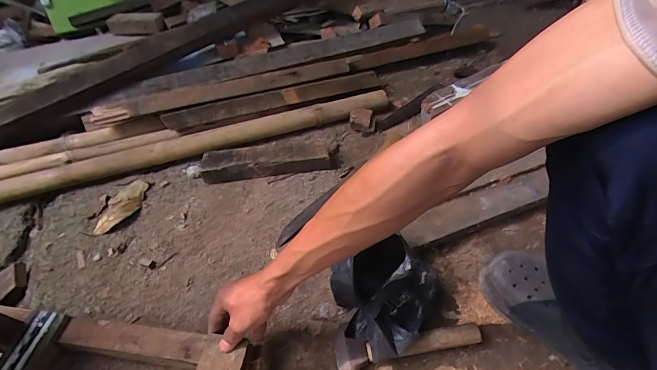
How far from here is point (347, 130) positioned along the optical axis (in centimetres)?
90.2

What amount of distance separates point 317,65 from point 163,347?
2.251 feet

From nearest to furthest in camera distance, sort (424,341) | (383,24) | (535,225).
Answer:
(424,341), (535,225), (383,24)

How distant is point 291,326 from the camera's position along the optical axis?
23.20 inches

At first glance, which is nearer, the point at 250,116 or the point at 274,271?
the point at 274,271

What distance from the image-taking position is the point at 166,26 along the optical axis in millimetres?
1044

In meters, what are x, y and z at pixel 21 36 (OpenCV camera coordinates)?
(-0.888, -0.431, 1.069)

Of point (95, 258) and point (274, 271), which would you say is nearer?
point (274, 271)

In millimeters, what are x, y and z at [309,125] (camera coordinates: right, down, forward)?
(-46, -145, 886)

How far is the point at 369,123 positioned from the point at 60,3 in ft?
2.995

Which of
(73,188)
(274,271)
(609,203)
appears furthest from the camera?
(73,188)

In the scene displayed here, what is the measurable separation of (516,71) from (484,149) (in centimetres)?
6.3

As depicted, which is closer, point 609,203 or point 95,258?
point 609,203

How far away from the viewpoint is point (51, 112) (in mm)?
853

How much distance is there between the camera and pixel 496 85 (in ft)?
0.920

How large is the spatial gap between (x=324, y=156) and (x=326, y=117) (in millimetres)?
147

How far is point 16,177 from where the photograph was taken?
2.561 feet

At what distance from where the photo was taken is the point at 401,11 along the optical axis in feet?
3.929

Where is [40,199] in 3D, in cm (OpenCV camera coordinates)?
(-62.0, 3.1, 79.5)

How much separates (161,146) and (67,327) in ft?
1.273

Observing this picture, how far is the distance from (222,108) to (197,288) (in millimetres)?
410

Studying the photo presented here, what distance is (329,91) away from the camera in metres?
0.914

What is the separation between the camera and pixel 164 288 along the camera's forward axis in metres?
0.640
